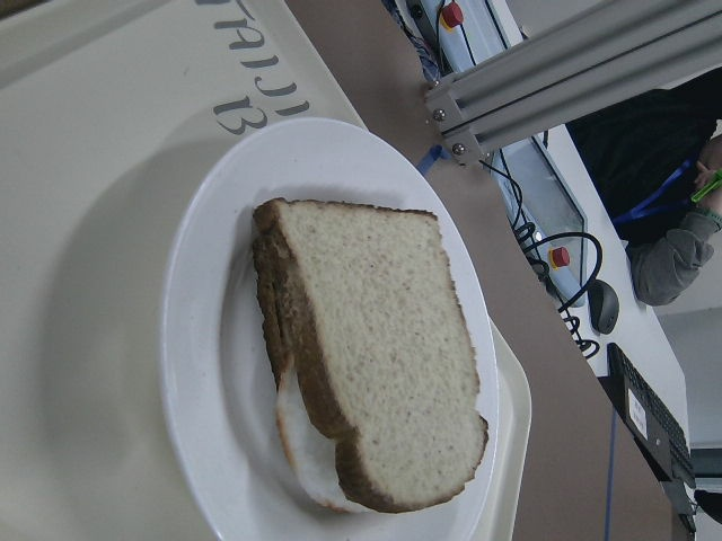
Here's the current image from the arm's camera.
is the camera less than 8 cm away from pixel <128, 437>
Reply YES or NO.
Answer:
NO
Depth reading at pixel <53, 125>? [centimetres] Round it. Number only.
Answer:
19
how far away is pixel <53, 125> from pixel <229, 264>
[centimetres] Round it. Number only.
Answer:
8
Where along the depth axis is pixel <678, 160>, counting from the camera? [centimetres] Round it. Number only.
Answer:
123
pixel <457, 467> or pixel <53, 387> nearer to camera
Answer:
pixel <53, 387>
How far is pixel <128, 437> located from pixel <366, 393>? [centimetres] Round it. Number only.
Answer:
9
